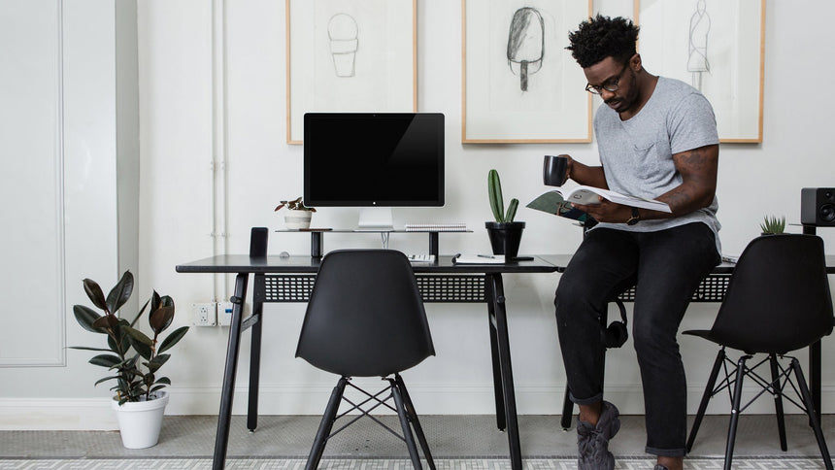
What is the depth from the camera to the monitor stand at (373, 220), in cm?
229.9
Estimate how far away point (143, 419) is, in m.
2.164
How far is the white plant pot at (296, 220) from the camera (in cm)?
231.8
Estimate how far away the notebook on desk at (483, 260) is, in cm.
203.9
